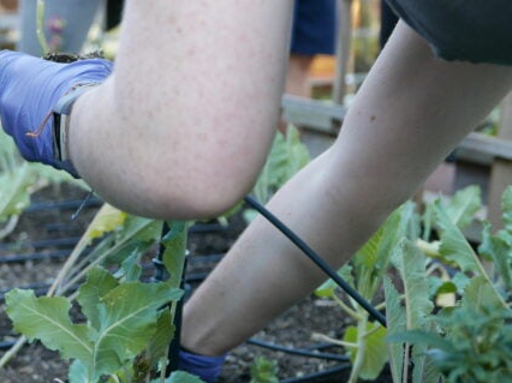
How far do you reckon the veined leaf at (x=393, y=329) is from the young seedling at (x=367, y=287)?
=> around 0.39 m
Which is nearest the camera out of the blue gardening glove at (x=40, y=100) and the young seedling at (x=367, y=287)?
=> the blue gardening glove
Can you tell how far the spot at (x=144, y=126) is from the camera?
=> around 1.33 m
